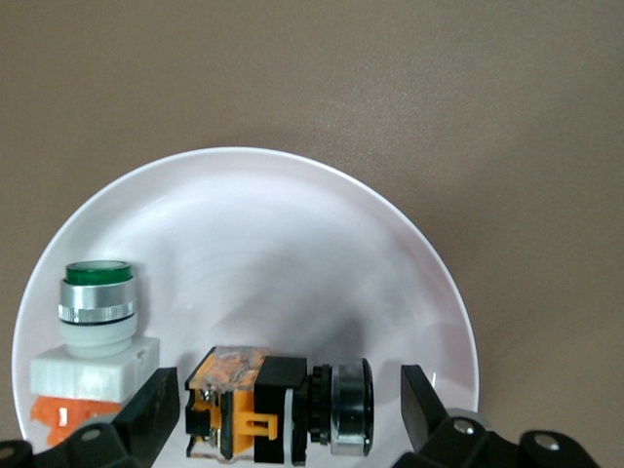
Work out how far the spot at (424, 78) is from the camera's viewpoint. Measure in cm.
Approx. 15.3 cm.

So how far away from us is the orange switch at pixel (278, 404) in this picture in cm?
Approx. 13.2 cm.

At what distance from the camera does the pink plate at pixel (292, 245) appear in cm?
Approx. 15.9 cm.

